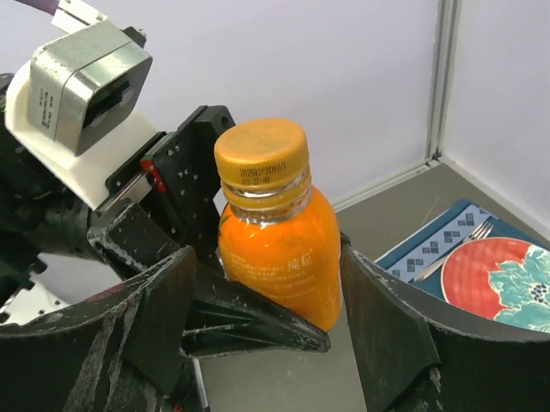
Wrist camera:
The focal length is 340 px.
Q: Looking at the bottle, how wide is it?
A: 0.057 meters.
Q: Estimate depth: the fork.
A: 0.678 meters.
Q: From the camera's point of view, which is nearer: the bottle or the red-and-teal plate?
A: The bottle.
Q: What's your best estimate of how long the bottle is?
A: 0.087 meters.
